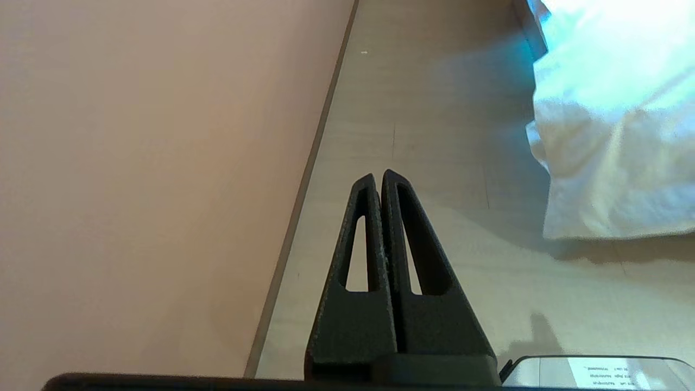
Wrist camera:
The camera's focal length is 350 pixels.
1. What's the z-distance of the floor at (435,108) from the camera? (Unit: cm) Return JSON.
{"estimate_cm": 141.6}
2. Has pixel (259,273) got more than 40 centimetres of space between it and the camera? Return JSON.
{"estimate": true}
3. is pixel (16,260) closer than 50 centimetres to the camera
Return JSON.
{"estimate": true}
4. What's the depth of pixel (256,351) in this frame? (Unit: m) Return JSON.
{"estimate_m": 0.819}
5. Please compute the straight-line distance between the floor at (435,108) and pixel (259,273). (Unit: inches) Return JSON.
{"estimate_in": 38.4}
